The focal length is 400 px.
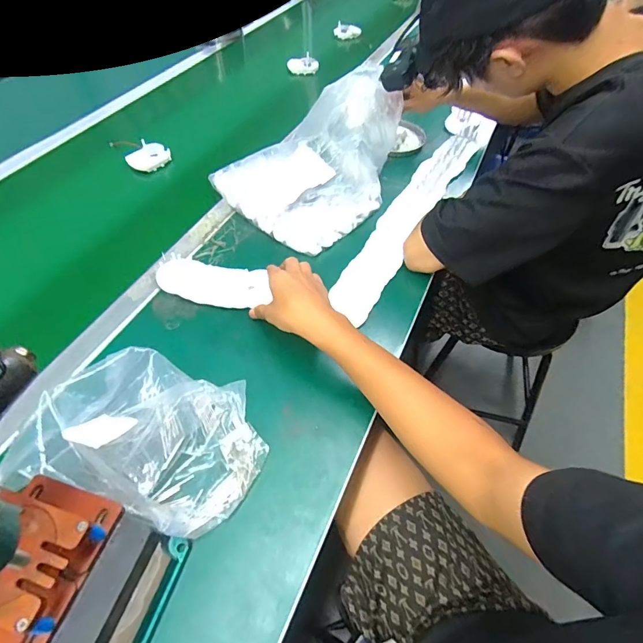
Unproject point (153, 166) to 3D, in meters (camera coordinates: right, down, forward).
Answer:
(-0.315, -0.290, 0.758)

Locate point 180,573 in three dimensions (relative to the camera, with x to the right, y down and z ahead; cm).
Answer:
(-12.8, 22.9, 36.8)

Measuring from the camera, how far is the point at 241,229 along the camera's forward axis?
2.165 ft

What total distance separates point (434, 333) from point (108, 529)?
781 mm

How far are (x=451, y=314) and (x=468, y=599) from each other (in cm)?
52.8

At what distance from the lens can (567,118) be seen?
19.01 inches

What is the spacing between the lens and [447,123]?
2.955ft

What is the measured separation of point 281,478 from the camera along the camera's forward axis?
42.0 cm

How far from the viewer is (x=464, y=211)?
0.537m

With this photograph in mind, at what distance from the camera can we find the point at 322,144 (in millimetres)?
661

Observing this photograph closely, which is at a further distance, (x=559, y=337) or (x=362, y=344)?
(x=559, y=337)

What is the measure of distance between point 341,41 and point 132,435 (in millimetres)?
1273

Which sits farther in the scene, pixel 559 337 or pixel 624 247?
pixel 559 337

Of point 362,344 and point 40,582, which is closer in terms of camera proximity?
point 40,582

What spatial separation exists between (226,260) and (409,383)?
0.350 meters

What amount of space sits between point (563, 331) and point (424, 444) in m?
0.600

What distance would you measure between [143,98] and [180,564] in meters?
0.892

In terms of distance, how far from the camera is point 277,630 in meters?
0.347

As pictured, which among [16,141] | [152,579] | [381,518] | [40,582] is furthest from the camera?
[16,141]

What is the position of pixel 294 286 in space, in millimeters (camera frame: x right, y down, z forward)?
(-32, -42, 475)

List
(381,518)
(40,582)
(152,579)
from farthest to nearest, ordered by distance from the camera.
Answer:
(381,518)
(152,579)
(40,582)

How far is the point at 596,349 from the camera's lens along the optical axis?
136.5 cm

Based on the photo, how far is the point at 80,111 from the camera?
0.929 m
